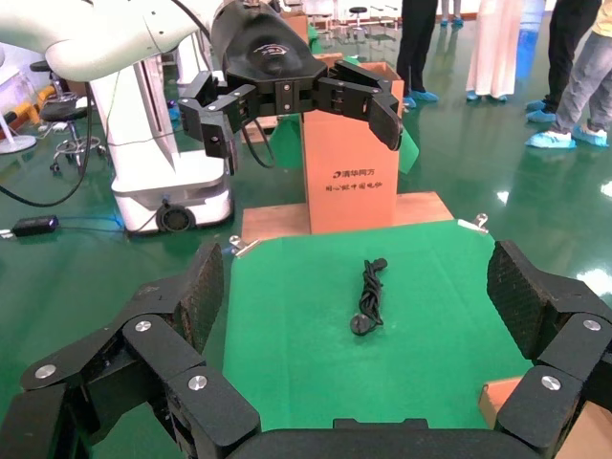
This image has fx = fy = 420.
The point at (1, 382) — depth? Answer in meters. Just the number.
1.406
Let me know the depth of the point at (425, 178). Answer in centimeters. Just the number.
233.9
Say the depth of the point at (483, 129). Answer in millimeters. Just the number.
2885
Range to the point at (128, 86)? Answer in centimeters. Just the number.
173.1
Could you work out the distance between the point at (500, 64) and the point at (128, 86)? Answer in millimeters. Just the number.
2786
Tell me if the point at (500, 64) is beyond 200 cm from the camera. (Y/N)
Y
